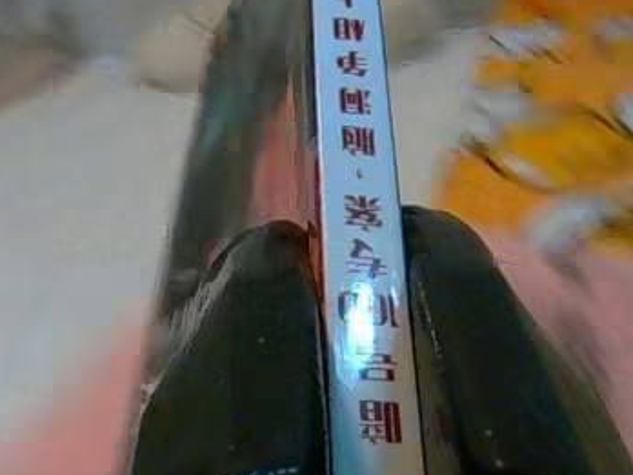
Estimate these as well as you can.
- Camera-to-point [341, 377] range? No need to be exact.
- 3 in
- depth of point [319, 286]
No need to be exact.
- 3 in
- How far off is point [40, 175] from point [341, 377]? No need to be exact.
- 32 in
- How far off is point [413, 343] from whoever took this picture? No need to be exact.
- 3 in
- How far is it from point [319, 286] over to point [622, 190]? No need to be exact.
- 20 in
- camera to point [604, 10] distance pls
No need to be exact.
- 39 in
